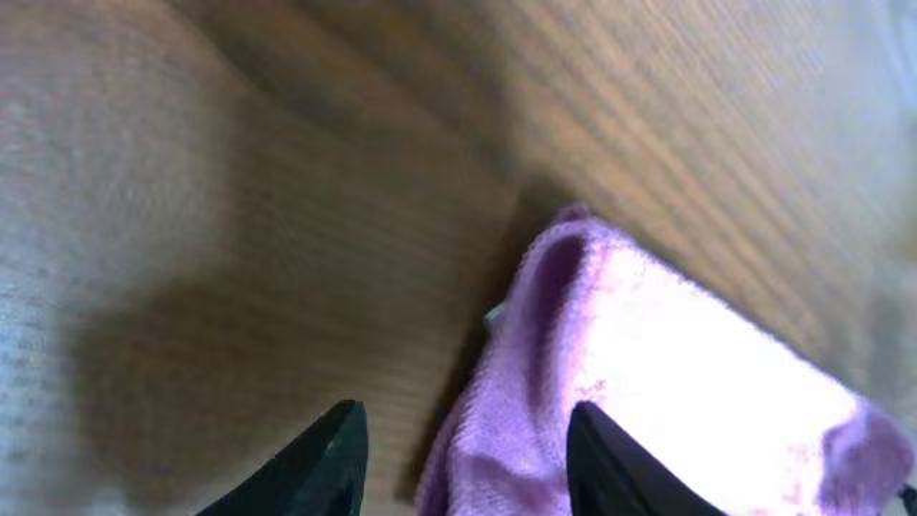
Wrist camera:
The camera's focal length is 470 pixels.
Which side of the fingers is the cloth at (616, 337) on, and how far over? No need to be exact.
Answer: right by 5 centimeters
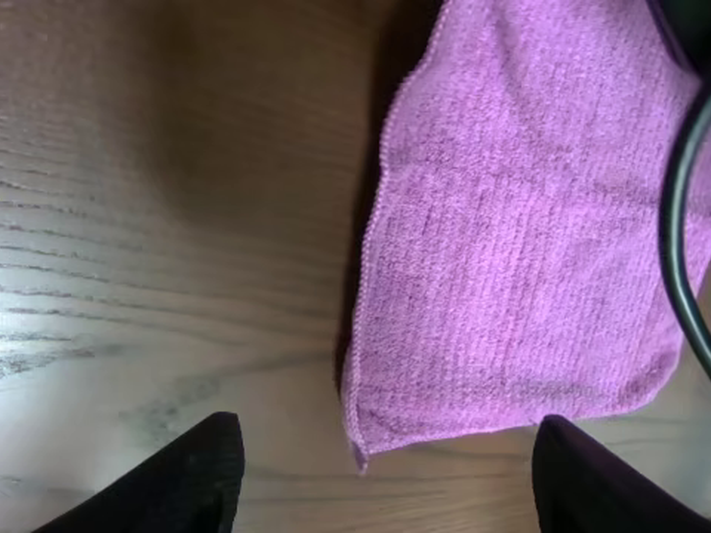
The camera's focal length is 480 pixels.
Which side of the fingers is the cloth at (516, 327) on, and how far over? No need to be exact.
Answer: right by 8 centimeters
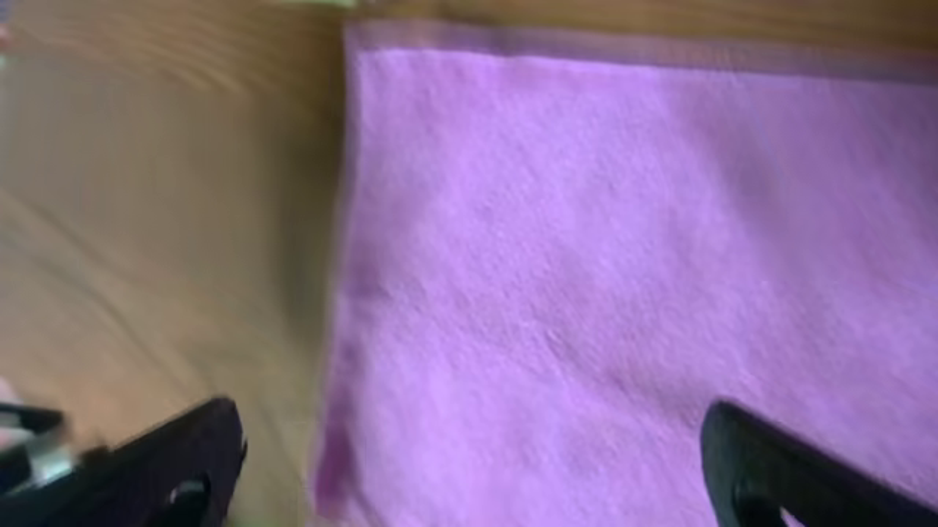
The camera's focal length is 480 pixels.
Which side of the fingers is the cloth at (639, 233) on, and how far over? No need to be exact.
Answer: right by 8 centimeters
